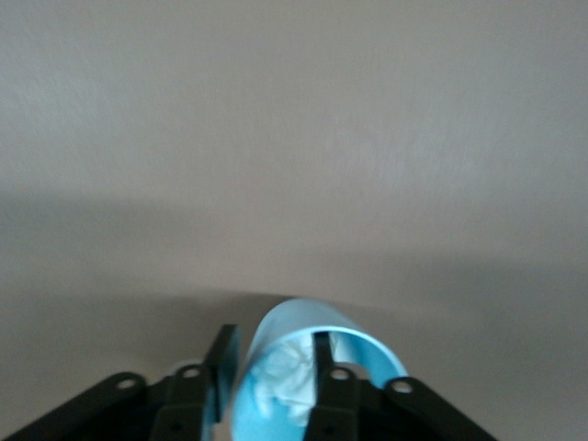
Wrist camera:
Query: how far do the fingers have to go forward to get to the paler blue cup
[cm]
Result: 1.5 cm
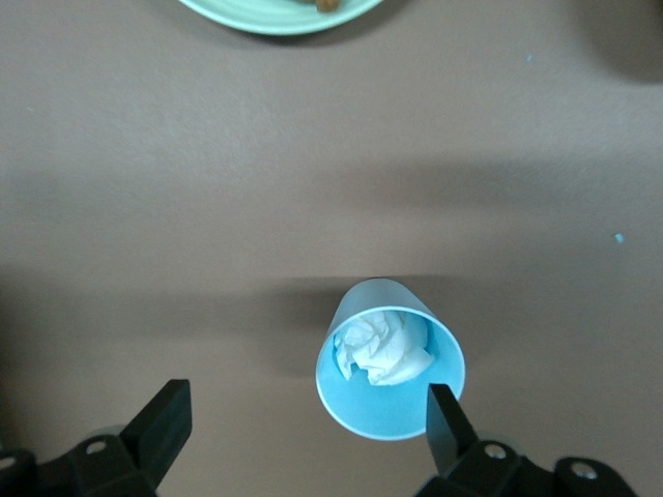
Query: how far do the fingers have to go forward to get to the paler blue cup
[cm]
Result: 6.1 cm
